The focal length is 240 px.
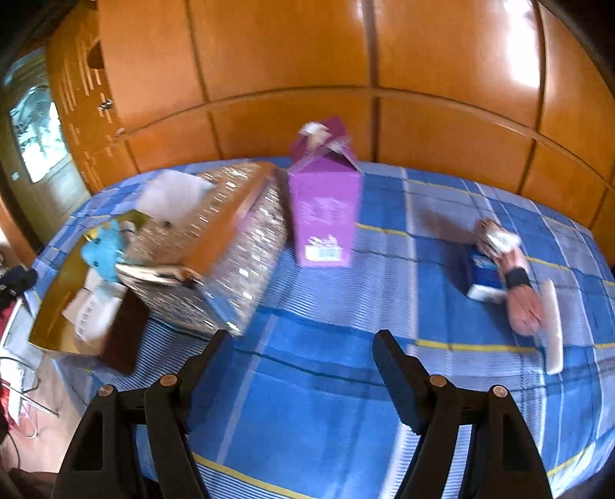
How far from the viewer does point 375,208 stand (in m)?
0.340

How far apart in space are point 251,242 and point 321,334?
4.10 inches

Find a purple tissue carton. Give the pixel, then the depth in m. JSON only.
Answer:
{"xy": [326, 215], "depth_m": 0.212}

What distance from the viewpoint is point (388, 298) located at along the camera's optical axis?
0.235 metres

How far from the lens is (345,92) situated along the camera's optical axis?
36.9cm

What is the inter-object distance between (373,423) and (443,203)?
353 millimetres

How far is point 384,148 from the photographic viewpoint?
44.0 cm

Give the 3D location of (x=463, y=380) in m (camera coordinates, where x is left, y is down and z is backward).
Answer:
(-0.148, 0.103, -0.162)

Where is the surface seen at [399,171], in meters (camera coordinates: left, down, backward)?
(-0.195, -0.196, -0.419)

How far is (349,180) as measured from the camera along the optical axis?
0.603ft

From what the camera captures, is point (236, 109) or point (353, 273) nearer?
point (353, 273)

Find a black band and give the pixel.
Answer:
[516, 283]

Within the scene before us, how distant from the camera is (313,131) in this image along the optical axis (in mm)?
211

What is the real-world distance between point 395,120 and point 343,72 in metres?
0.143

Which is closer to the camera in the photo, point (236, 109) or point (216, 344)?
point (216, 344)

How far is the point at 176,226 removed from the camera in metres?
0.172

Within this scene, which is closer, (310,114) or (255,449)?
(255,449)

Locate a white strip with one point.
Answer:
[551, 326]

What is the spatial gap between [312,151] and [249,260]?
104 mm

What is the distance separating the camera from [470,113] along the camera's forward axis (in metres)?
0.307

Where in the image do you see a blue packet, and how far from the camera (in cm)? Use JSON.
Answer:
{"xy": [482, 269], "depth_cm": 21.5}
